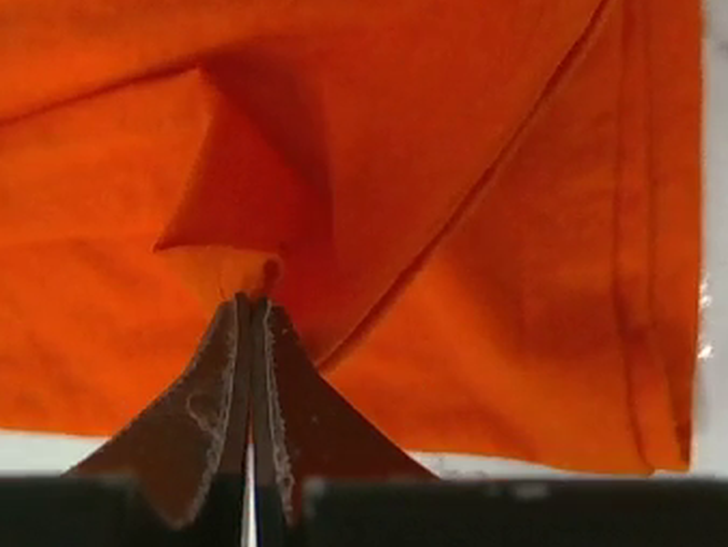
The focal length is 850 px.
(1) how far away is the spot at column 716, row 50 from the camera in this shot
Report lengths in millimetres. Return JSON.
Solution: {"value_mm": 186}
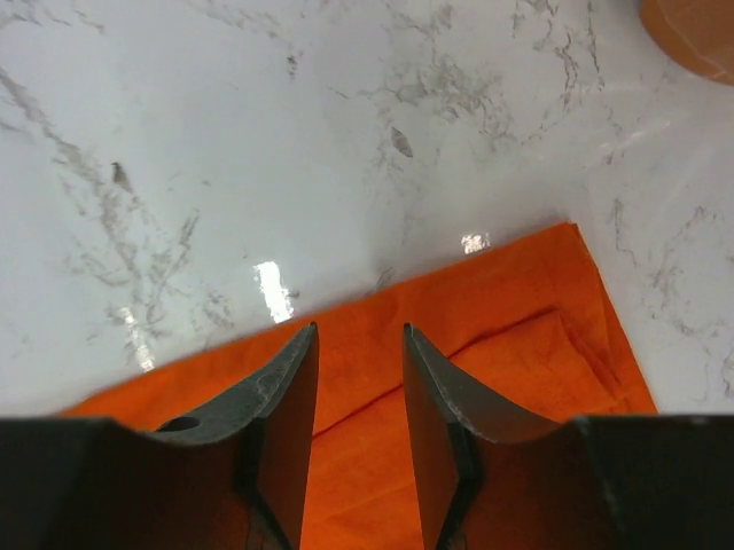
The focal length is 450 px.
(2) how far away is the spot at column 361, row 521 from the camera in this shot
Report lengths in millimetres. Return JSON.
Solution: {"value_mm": 217}
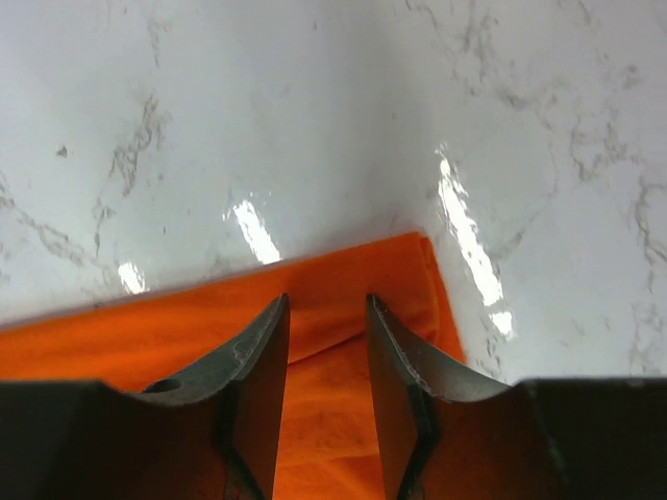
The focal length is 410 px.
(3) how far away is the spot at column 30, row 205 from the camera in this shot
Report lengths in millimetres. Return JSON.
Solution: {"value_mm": 166}
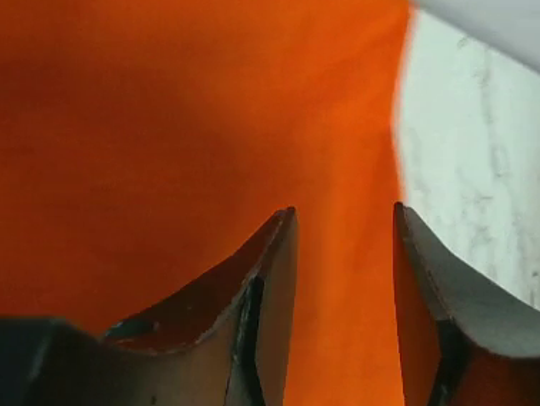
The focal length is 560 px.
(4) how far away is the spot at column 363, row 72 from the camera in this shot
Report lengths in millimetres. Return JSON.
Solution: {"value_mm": 183}
